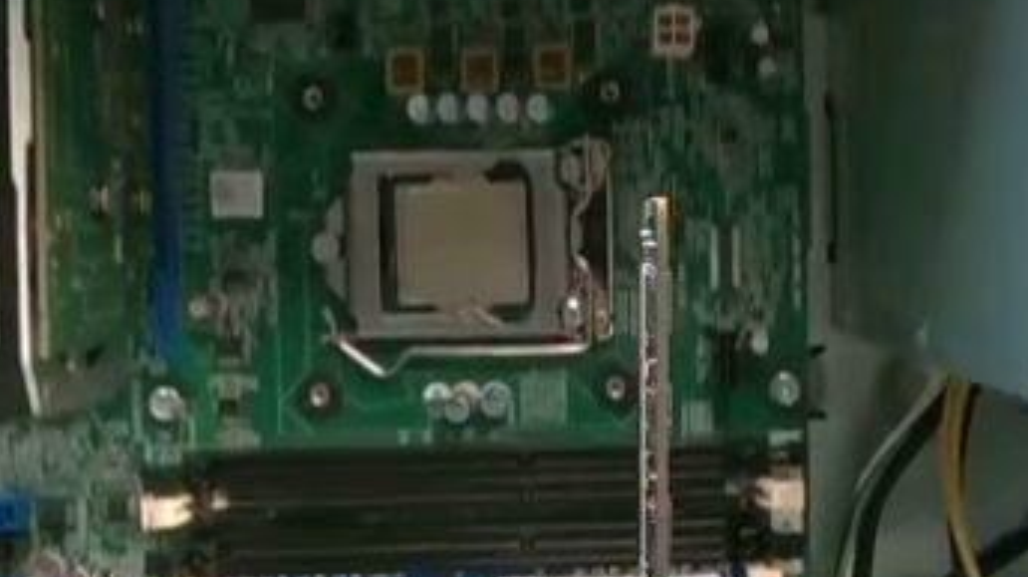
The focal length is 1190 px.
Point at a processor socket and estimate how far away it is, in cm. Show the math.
Position in the image: (476, 249)
Edge pixels: (320, 249), (607, 239)
Size in pixels = √((607 − 320)² + (249 − 239)²) = 287 px
Physical size ≈ 7.2 cm
Depth = focal length × physical size ÷ size in pixels = 1190 × 7.2 ÷ 287 = 29.9 cm
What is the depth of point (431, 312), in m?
0.30
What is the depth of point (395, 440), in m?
0.30
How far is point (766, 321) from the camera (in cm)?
30.5
